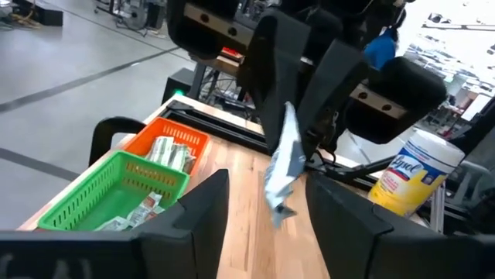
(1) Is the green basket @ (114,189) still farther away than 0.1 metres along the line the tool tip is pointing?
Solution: yes
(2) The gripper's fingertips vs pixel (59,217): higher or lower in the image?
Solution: higher
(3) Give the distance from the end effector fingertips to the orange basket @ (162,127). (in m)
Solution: 0.432 metres
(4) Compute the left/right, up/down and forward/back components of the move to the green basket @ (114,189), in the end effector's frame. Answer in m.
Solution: left: 0.208 metres, then down: 0.134 metres, then forward: 0.220 metres
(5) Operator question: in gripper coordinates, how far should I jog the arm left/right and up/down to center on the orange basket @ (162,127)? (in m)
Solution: left: 0.183 metres, then down: 0.088 metres
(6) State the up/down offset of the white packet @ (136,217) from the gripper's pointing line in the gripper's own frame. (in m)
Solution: down: 0.154 metres
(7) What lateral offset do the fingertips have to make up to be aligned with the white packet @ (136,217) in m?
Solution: left: 0.162 metres
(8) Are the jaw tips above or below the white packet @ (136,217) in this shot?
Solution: above
